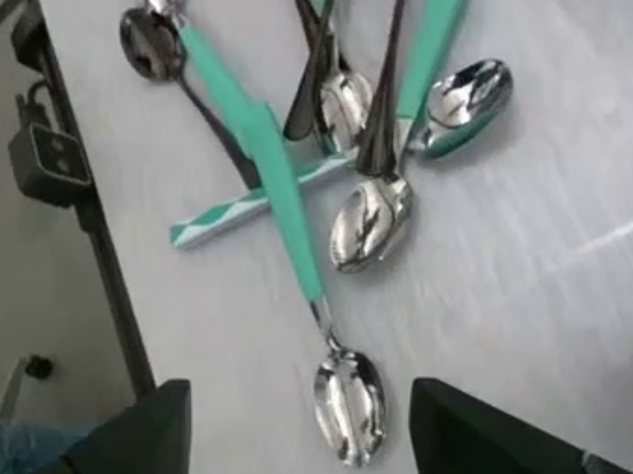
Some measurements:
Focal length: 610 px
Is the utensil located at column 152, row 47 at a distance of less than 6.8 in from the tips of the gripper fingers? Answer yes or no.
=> no
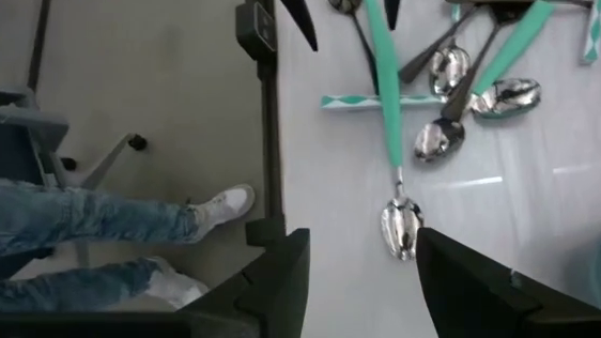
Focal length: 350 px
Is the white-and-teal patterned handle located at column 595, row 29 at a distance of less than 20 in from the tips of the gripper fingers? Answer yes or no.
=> yes
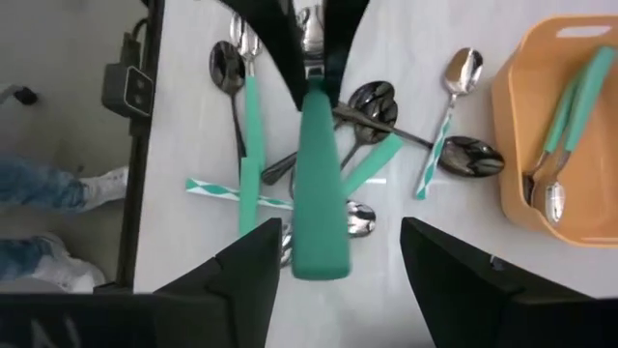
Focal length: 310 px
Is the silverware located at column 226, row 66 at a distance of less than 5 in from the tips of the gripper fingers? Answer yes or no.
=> no
